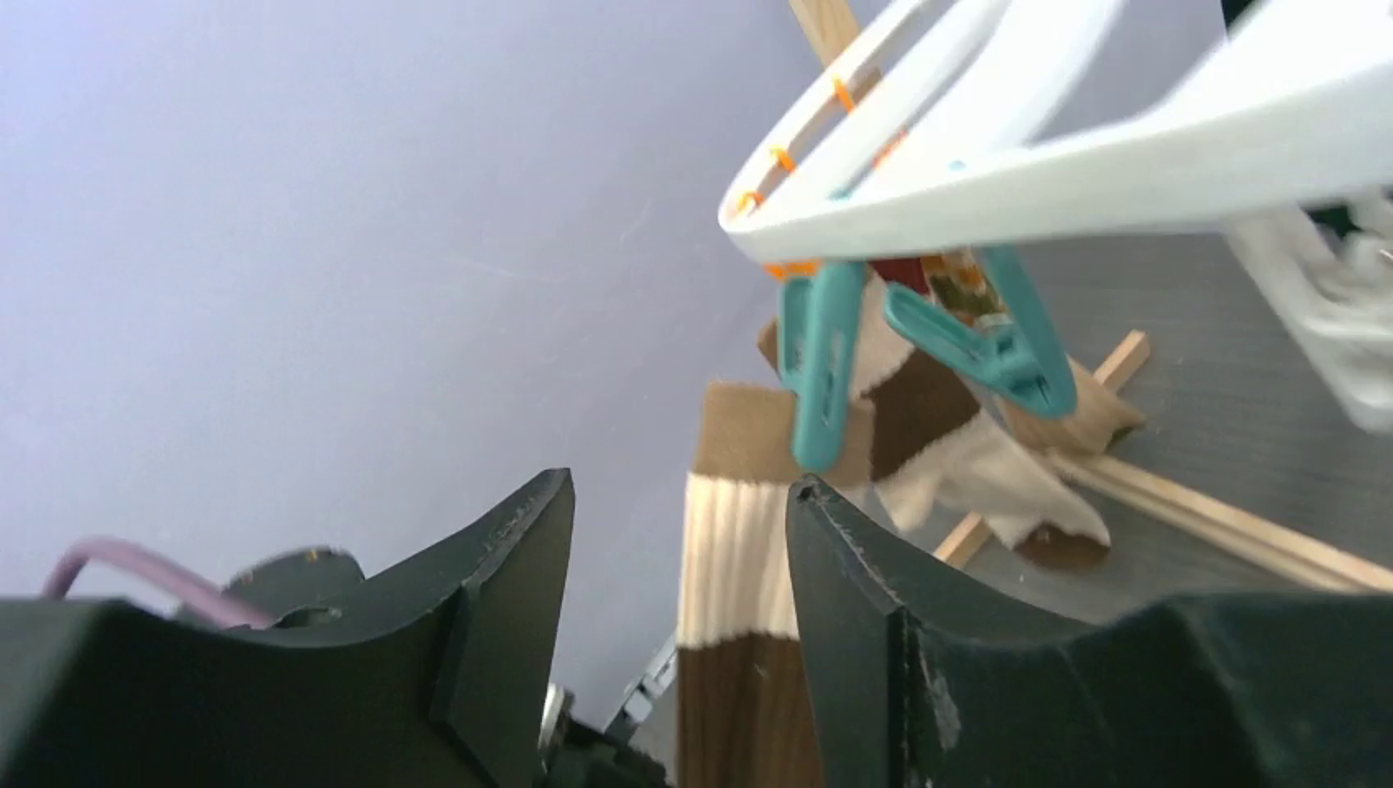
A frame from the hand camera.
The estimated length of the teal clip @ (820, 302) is 5.5 cm.
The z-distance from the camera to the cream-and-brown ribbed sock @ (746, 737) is 20.9 cm.
